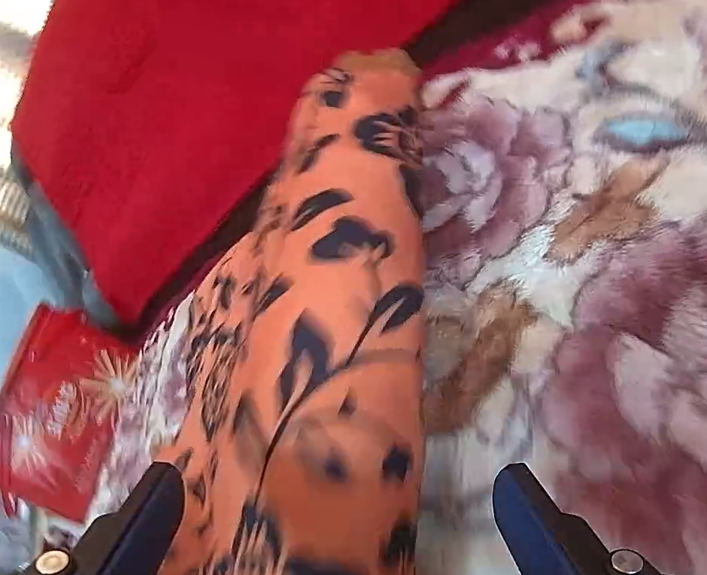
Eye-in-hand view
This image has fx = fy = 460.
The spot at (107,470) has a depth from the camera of 57.5cm.
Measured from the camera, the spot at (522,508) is 8.9cm away.
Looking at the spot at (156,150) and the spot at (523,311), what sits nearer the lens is the spot at (523,311).
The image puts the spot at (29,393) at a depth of 56.8cm.
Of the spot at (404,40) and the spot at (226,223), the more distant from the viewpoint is the spot at (226,223).
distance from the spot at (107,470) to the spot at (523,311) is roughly 63.8cm
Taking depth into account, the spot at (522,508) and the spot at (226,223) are 54.6cm apart.
